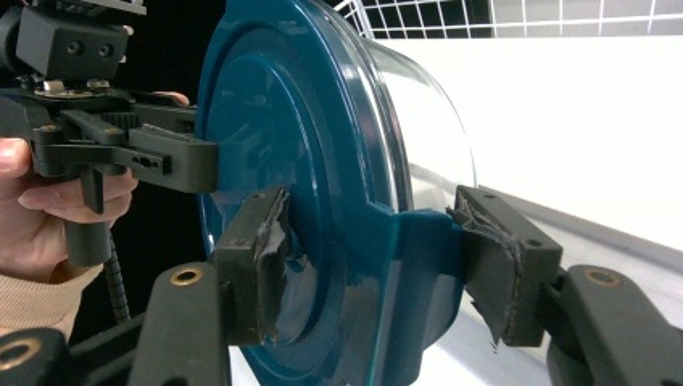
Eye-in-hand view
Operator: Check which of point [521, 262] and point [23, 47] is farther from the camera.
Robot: Looks like point [23, 47].
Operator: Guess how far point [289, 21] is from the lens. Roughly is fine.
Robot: Estimated at 4 in.
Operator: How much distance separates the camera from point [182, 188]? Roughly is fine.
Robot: It's 6 in away.
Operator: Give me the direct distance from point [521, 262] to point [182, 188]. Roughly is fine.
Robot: It's about 6 in.
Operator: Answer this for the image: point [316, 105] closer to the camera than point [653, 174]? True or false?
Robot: true
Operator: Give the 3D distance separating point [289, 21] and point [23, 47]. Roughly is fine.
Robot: About 7 in apart.
